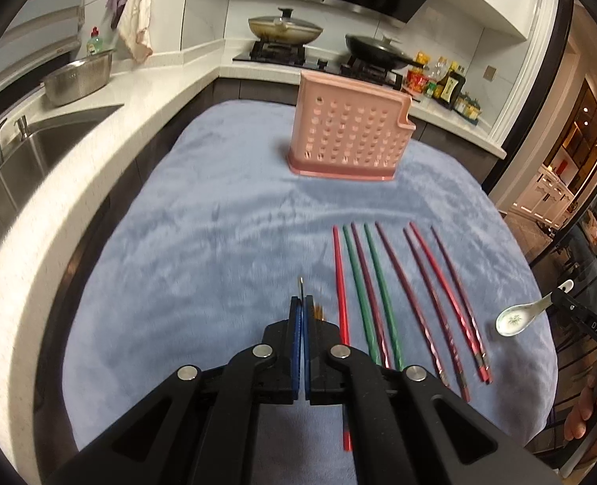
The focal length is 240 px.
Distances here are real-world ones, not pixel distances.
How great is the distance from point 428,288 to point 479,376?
0.14 metres

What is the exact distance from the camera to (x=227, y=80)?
2.168 ft

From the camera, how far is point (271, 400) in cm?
6.7

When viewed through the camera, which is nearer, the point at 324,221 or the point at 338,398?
the point at 338,398

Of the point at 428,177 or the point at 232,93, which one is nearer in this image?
the point at 428,177

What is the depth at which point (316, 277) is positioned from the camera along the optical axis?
245 mm

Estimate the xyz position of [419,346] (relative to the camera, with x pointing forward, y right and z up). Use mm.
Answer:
(213, 124, -107)

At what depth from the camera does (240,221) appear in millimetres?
273

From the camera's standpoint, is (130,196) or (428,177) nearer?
(130,196)

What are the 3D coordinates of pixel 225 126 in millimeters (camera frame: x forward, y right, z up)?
(422, -144, 224)

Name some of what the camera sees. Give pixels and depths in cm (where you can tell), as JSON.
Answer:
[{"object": "sink", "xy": [32, 153]}, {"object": "thin gold spoon", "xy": [301, 286]}, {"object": "blue cloth", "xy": [222, 220], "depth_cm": 26.9}, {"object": "pink perforated utensil holder", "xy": [349, 129], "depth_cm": 30.6}]

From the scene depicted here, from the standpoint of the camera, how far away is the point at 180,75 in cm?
50.4

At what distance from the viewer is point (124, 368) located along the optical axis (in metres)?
0.15

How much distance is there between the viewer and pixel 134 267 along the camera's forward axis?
206 mm

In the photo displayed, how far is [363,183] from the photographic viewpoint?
372 mm

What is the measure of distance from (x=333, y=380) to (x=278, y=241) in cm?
20.1

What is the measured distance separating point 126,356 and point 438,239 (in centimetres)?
40.0

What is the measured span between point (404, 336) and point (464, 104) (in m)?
1.41
